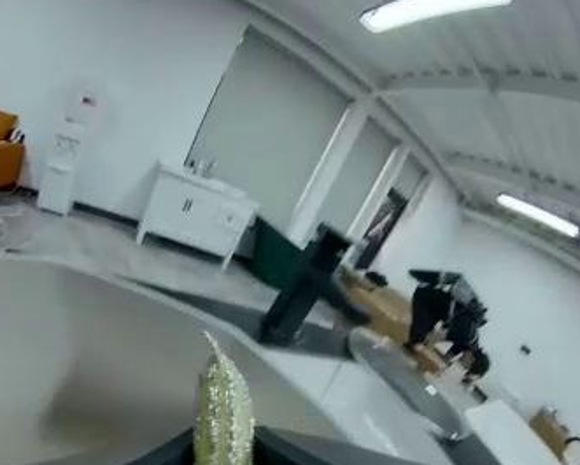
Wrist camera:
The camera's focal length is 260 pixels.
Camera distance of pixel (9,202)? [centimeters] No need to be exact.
169 cm
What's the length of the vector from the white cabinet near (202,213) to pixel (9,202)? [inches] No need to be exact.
76 in
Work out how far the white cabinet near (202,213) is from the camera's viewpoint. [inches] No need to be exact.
103 in
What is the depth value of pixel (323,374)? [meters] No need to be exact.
0.38 m
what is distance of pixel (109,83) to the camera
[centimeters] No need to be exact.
219 cm
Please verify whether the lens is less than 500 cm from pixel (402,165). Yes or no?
Yes
